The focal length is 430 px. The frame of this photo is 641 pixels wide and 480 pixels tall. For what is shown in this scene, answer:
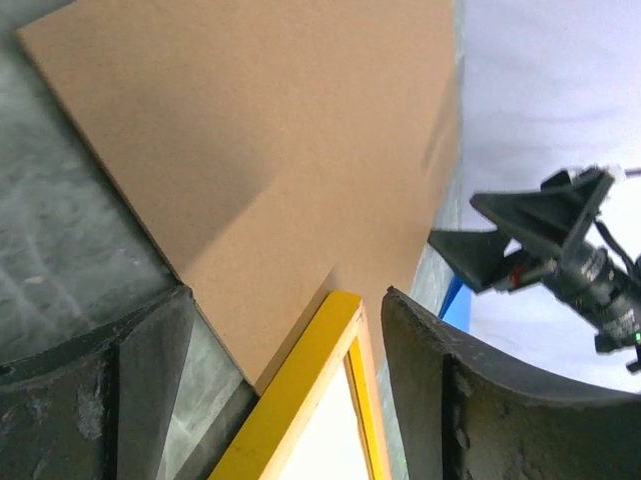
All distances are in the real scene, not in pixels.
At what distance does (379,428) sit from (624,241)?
0.503 metres

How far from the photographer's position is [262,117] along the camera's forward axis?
18.0 cm

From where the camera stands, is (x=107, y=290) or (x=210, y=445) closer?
(x=107, y=290)

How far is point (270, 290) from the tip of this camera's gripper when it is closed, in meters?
0.050

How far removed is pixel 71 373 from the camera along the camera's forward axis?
7.2 cm

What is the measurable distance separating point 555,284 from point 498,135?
28.0cm

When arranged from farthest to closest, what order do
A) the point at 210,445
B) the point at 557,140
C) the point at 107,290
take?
the point at 557,140 > the point at 210,445 > the point at 107,290

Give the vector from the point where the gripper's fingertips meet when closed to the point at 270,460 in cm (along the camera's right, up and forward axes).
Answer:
(-0.7, -6.8, 1.9)

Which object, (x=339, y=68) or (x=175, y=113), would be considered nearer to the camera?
(x=175, y=113)

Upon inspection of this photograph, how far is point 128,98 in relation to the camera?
4.77 inches

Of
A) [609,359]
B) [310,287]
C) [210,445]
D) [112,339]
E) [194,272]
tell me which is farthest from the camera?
[609,359]

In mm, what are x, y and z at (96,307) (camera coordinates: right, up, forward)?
(-64, -19, 120)

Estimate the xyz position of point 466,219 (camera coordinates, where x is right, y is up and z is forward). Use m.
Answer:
(0.225, 0.032, 0.682)

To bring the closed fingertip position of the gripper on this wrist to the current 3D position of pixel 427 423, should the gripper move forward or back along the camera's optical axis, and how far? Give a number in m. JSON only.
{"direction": "back", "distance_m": 0.054}

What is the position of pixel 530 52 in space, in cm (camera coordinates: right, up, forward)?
(25.9, 23.2, 54.3)

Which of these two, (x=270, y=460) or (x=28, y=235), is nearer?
(x=28, y=235)

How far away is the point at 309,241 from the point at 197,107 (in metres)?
0.099

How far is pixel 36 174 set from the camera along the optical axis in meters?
0.101

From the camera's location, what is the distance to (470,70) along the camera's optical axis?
58.2cm

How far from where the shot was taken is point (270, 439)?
0.173m

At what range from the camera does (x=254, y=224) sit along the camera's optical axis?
0.594 feet

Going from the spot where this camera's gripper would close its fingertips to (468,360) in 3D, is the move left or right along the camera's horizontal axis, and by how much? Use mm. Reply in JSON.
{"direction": "right", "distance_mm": 41}

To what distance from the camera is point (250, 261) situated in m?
0.181

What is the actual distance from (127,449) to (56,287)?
0.045 meters

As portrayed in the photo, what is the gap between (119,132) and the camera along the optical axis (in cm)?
12.0

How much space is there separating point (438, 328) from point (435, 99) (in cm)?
36.4
